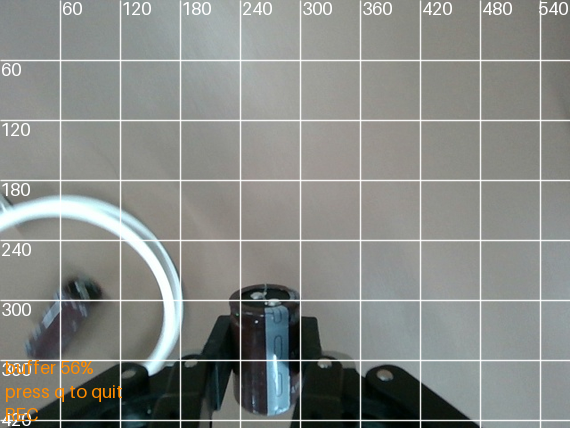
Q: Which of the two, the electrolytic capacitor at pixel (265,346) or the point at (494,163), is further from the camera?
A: My answer is the point at (494,163).
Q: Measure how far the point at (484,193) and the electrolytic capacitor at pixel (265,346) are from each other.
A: I'd say 222 mm.
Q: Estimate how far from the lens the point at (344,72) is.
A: Approximately 249 mm.
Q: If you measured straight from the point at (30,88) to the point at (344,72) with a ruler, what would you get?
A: About 226 mm.
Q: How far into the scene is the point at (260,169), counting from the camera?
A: The camera is 261 mm from the point at (260,169).
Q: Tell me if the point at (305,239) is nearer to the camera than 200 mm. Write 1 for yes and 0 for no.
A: 0
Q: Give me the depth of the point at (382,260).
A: Roughly 278 mm.
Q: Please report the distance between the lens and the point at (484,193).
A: Roughly 270 mm from the viewpoint.
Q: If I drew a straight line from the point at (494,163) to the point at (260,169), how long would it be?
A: The distance is about 181 mm.
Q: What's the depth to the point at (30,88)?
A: Its depth is about 245 mm.
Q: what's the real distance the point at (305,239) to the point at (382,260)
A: Just about 64 mm.
